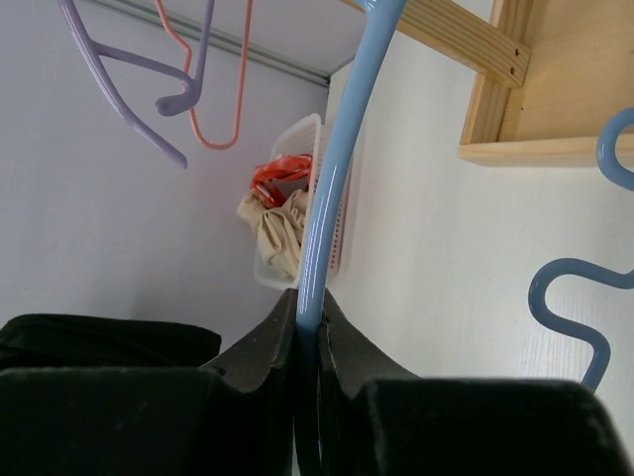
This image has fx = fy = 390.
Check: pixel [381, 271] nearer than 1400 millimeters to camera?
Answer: Yes.
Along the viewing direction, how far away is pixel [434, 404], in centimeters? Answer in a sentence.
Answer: The distance from the camera to pixel [434, 404] is 3.2 centimeters.
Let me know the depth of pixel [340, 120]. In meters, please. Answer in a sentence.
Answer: Measured from the camera, pixel [340, 120] is 0.100 meters away.
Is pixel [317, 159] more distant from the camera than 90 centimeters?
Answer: No.
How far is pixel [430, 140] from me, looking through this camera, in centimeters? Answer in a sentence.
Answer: The camera sees pixel [430, 140] at a depth of 60.3 centimeters.
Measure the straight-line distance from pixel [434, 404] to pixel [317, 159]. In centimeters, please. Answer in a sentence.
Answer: Pixel [434, 404] and pixel [317, 159] are 71.3 centimeters apart.
